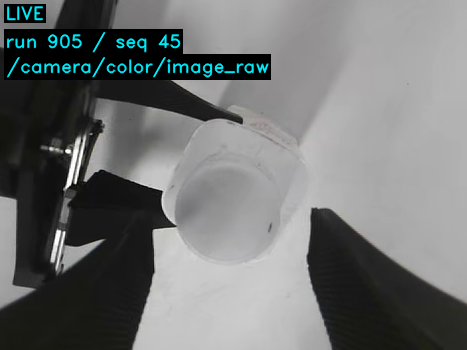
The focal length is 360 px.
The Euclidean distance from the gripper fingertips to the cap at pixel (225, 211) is 13 millimeters.
